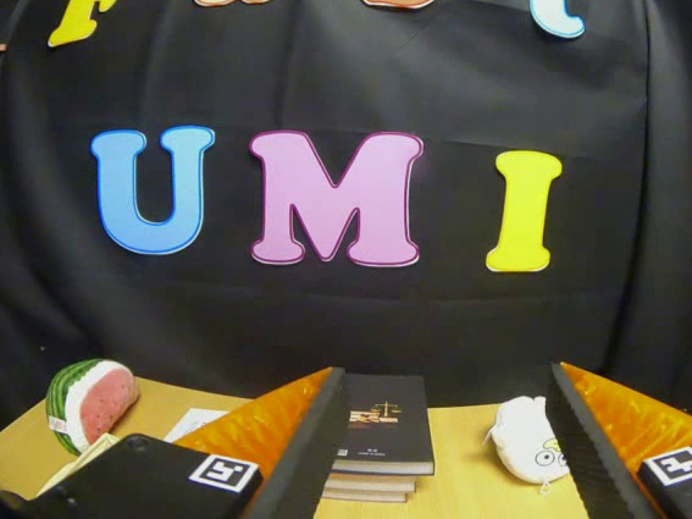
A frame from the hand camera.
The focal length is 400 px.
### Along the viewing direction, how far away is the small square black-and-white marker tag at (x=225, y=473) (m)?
Around 0.080 metres.

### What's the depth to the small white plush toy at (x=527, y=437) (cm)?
I'd estimate 50.3 centimetres.

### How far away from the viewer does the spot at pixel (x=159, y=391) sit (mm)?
Roughly 826 millimetres from the viewpoint.

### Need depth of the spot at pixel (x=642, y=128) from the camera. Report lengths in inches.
That's 29.7 inches.

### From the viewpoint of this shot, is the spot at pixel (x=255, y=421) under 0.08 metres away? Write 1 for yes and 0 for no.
0

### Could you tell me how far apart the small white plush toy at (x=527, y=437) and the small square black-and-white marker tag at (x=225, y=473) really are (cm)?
Roughly 57.1 centimetres.

